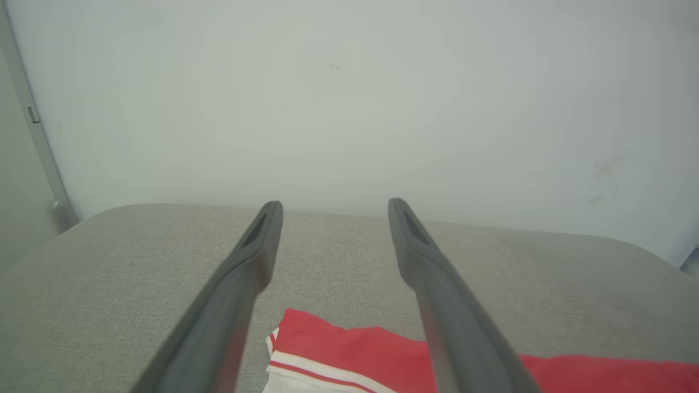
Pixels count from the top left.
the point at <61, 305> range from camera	26.9 cm
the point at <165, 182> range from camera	66.5 cm
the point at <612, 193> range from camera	72.4 cm
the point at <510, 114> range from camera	62.3 cm
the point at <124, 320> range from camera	26.2 cm
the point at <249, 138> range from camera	62.4 cm
